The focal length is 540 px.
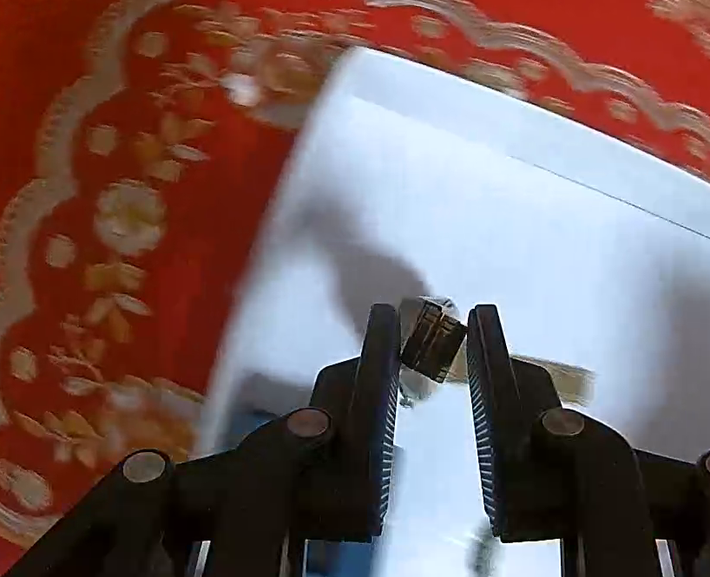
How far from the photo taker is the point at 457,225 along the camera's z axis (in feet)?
0.65

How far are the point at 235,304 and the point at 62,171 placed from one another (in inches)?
3.38

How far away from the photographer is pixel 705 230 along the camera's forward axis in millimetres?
213

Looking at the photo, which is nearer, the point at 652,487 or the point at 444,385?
the point at 652,487

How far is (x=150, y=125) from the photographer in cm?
18.8

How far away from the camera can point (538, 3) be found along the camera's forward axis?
22.0 centimetres

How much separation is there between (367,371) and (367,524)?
3.2 centimetres

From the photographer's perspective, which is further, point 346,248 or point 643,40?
point 643,40

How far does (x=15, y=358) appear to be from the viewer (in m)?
0.17

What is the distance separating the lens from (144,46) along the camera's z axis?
0.623 ft

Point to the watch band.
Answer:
(433,344)

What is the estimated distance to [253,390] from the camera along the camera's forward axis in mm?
183

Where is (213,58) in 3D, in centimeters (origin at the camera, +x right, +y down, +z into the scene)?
(-5.9, -8.9, 19.4)

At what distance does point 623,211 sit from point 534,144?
0.06 metres

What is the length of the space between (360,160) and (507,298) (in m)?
0.08

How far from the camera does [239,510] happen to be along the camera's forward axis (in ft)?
0.22

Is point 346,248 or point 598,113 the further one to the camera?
point 598,113

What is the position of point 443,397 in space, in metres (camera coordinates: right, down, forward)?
(0.031, 0.040, 0.191)
